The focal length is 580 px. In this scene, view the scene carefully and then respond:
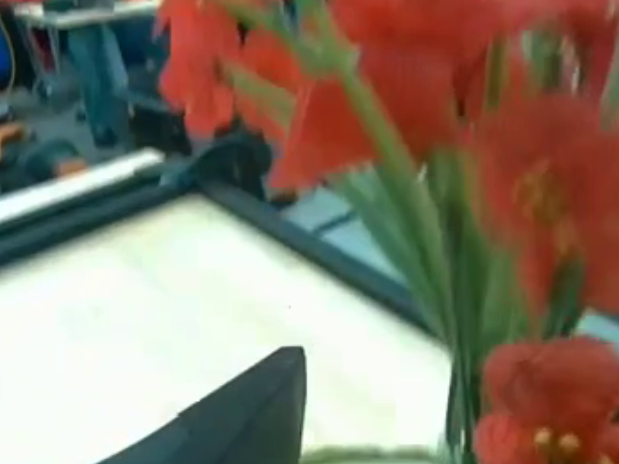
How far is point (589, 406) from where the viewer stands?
0.224ft

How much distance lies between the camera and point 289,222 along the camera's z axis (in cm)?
59.4

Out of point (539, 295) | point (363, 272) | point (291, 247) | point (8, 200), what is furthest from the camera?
point (8, 200)

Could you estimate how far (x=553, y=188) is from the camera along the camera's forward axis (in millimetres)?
87

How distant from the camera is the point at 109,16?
282.9 centimetres

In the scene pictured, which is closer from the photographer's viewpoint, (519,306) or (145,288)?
(519,306)

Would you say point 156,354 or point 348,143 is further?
point 156,354

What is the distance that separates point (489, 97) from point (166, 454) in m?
0.068

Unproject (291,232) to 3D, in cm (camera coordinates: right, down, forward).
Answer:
(-1.6, 0.2, 57.6)

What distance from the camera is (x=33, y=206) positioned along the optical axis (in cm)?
71.8

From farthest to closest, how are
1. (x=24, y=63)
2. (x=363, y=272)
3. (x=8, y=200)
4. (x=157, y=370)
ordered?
(x=24, y=63)
(x=8, y=200)
(x=363, y=272)
(x=157, y=370)

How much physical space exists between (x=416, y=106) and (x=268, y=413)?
5.4 centimetres

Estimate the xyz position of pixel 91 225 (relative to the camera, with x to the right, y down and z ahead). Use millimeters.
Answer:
(-234, -5, 655)

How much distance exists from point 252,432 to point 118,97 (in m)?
2.486

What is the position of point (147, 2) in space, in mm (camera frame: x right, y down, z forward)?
(-750, -1071, 2870)

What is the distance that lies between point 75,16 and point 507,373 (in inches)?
120.23

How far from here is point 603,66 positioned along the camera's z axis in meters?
0.084

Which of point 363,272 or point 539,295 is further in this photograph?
point 363,272

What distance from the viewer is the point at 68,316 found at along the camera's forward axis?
0.523 metres

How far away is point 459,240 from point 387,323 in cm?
35.6

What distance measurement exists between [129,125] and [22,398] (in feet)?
6.839

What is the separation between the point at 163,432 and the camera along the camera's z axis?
70mm

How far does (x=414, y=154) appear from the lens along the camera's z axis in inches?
3.88
